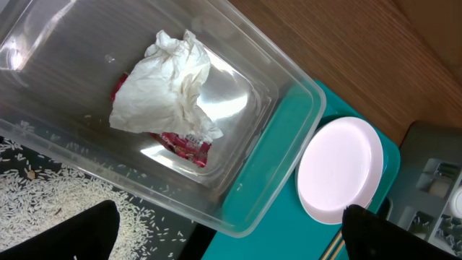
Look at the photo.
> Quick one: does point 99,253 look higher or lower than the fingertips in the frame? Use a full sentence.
In the frame, point 99,253 appears lower than the fingertips.
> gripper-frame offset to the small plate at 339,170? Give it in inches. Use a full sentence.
In the end effector's own frame, reaching the small plate at 339,170 takes a move of 7.5 in to the right, 6.9 in down and 10.7 in forward.
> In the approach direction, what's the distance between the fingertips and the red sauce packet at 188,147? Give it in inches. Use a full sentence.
Looking down the gripper's axis, the fingertips are behind the red sauce packet at 188,147 by 6.6 in.
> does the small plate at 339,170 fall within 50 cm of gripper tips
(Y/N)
Y
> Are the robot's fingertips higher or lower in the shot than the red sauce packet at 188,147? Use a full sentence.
In the shot, the robot's fingertips appear lower than the red sauce packet at 188,147.
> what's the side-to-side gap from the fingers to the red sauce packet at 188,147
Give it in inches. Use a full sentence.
The sideways correction needed to align the end effector with the red sauce packet at 188,147 is 2.0 in to the left.
